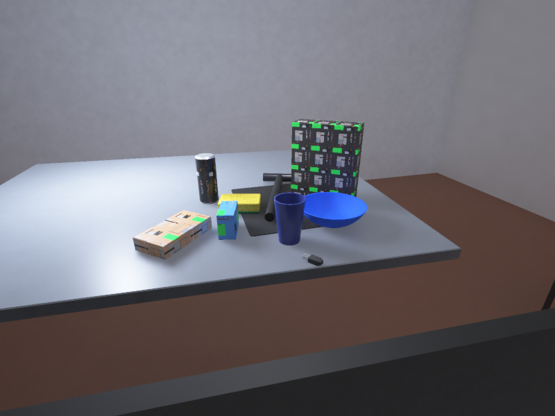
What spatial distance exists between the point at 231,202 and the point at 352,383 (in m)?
0.537

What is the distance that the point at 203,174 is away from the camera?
84.2 cm

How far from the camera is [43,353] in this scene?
1.471m

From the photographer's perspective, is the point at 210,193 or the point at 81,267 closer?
the point at 81,267

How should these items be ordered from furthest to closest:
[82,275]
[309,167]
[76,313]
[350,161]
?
1. [76,313]
2. [309,167]
3. [350,161]
4. [82,275]

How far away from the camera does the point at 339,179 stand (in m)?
0.830

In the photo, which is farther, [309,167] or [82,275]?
[309,167]

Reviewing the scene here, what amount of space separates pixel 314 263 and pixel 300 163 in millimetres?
337

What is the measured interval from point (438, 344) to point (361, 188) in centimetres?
75.6

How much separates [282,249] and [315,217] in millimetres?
108

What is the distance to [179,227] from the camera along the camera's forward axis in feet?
2.265

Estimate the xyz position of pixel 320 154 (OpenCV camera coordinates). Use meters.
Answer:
(0.114, -0.139, 0.824)

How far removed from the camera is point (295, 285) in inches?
75.79

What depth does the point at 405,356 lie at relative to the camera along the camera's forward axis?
0.253 metres

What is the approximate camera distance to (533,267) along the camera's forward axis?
2081mm

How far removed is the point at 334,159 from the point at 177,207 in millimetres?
441

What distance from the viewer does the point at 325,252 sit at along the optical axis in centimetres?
65.3

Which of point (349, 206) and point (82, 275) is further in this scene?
point (349, 206)

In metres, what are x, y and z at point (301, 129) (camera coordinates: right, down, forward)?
(0.062, -0.205, 0.819)

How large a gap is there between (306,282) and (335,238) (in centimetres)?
130.6

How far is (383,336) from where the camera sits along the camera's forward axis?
1558 millimetres

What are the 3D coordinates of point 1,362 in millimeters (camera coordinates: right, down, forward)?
(-1253, 702, 1430)

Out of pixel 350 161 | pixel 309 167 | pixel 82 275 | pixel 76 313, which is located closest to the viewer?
pixel 82 275
